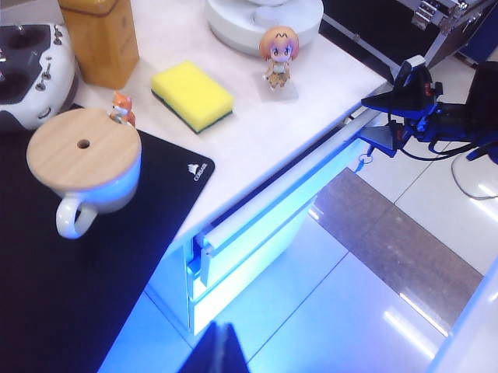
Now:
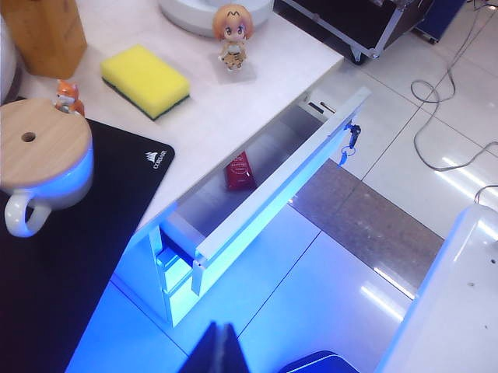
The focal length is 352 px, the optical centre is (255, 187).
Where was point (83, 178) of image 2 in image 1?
[130, 185]
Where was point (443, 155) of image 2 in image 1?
[481, 183]
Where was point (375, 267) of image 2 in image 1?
[402, 294]
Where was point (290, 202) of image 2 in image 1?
[317, 218]
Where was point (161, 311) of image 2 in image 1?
[185, 318]
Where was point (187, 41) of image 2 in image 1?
[232, 59]
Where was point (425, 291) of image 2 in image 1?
[460, 329]
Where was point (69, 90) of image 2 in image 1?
[124, 102]
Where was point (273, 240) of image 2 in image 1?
[299, 257]
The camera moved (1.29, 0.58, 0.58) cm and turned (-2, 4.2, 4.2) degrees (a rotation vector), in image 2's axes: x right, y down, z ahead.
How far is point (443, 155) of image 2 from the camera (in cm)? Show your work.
Match in image 1: (481, 183)
Lens distortion: small
Corrected for the turn = (481, 183) rotated by (2, -4.2, -4.2) degrees = (445, 156)
Shift in x = 445 − 443 = 2 px, too small to triangulate
Depth ≈ 160.4 cm
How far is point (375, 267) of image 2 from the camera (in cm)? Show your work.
Match in image 1: (402, 294)
Lens distortion: small
Corrected for the turn = (402, 294) rotated by (2, -4.2, -4.2) degrees = (378, 268)
Shift in x = 378 − 375 = 3 px, too small to triangulate
Depth ≈ 125.3 cm
